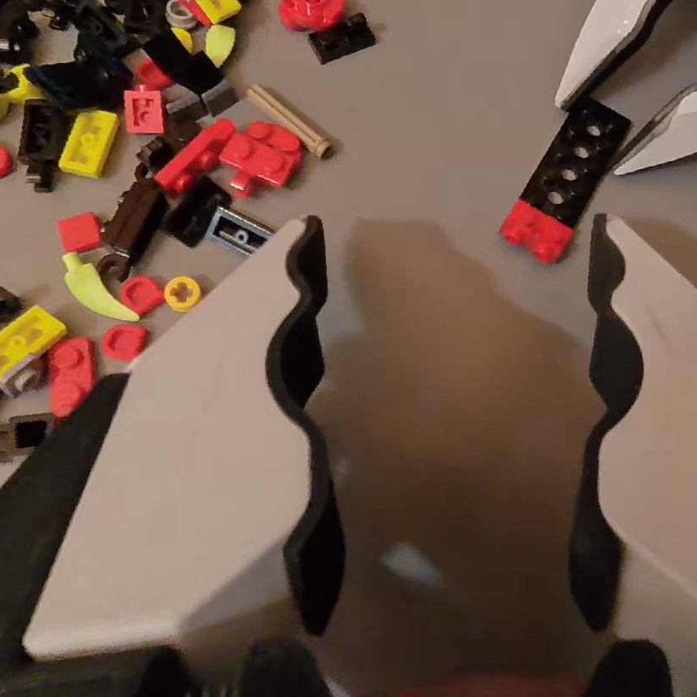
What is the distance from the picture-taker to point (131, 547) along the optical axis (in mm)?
76

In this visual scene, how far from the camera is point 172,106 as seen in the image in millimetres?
169

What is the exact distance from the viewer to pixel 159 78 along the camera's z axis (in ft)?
0.572

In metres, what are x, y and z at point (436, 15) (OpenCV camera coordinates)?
(0.026, -0.094, 0.183)

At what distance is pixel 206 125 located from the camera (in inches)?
6.87

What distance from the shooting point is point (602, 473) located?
76 millimetres

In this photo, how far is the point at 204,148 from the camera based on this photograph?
16.5 centimetres

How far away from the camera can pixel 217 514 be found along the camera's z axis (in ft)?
0.257

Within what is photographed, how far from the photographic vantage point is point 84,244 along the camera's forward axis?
16.5 centimetres

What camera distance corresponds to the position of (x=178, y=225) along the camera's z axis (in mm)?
167
